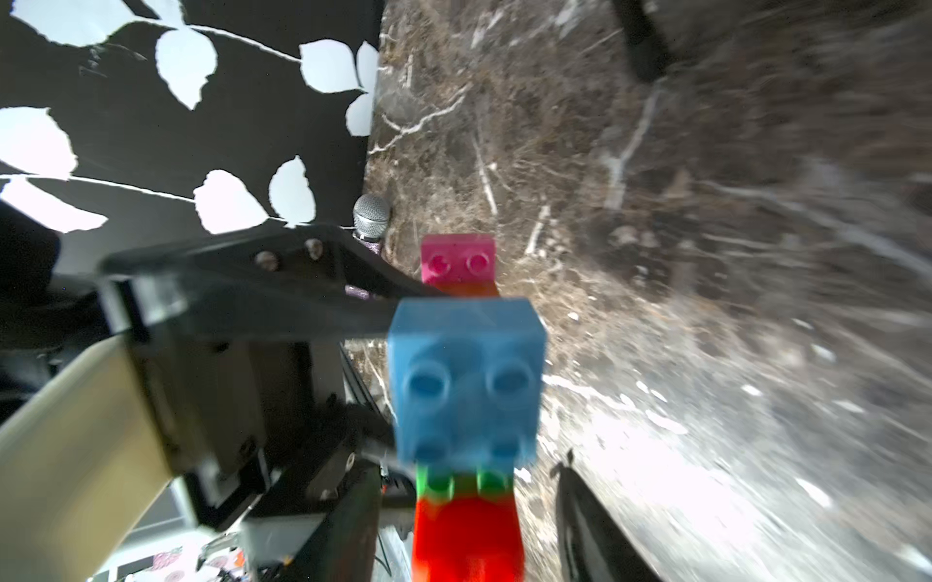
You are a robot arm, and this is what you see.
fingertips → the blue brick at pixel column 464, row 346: 4.9 centimeters
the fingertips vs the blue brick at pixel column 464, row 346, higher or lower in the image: lower
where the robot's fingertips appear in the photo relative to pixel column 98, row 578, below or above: above
